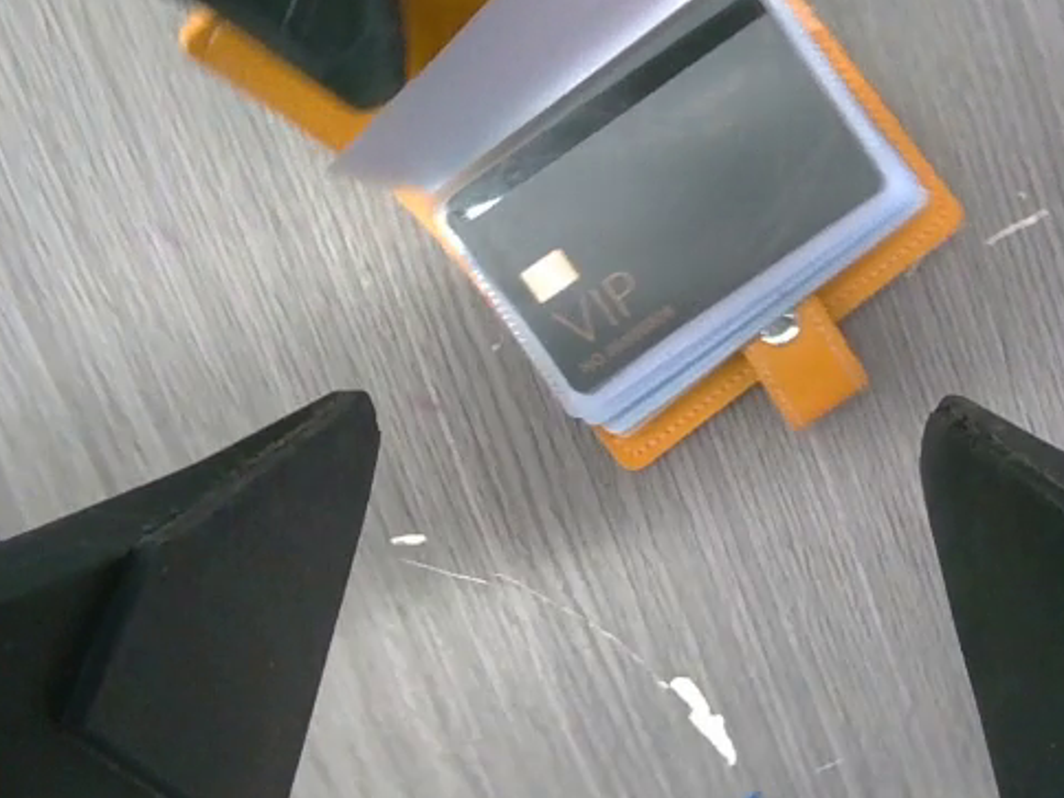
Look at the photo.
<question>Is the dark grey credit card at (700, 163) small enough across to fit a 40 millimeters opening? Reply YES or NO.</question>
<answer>NO.</answer>
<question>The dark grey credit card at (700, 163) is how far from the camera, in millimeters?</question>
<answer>216</answer>
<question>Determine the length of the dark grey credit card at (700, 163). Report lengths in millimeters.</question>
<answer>87</answer>
